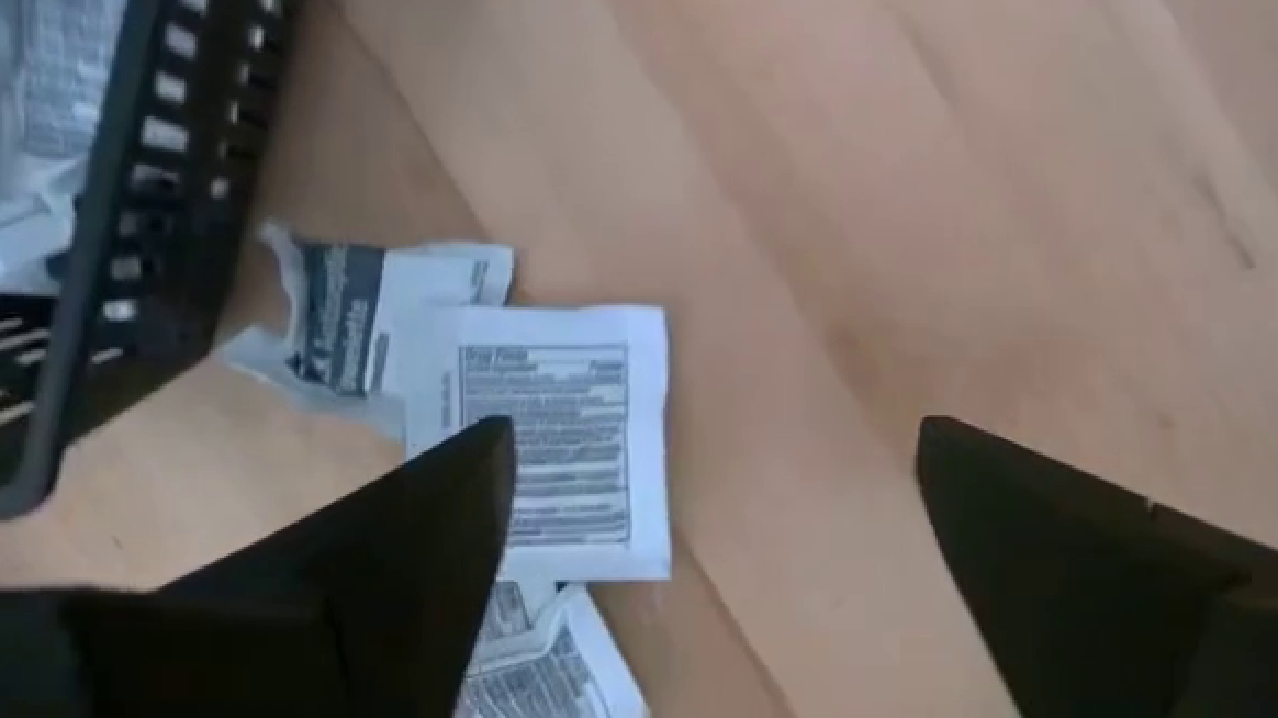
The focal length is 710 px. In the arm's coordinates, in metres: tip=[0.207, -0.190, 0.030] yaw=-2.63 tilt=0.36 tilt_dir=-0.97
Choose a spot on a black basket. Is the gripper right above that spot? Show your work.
Black basket: pixel (62, 359)
Going straight down, the gripper lands at: (715, 422)
Error right in the picture ≈ -0.091 m
Error up in the picture ≈ 0.014 m
Picture right, in the arm's axes = (cos(yaw), sin(yaw)) = (cos(-2.63), sin(-2.63)) = (-0.872, -0.490)
Picture up, in the arm's axes = (-sin(yaw), cos(yaw)) = (0.490, -0.872)
Move = error right × picture right + error up × picture up = -0.091 × (-0.872, -0.490) + 0.014 × (0.490, -0.872) = (0.086, 0.032) m
Target = tip + move = (0.207, -0.190) + (0.086, 0.032) = (0.293, -0.158) m
Length of the move = √(0.086² + 0.032²) = 0.092 m
Lined up (within 0.02 m)? 0.092 ≥ 0.02, so no
